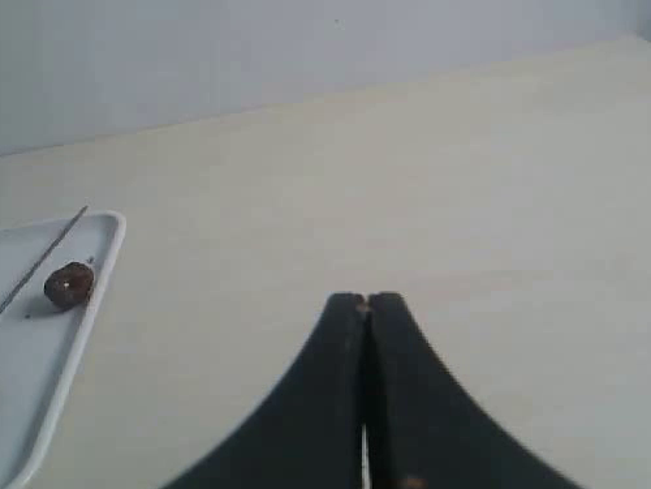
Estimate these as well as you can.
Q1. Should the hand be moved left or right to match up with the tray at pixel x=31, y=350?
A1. left

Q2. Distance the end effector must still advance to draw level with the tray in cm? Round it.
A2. 24 centimetres

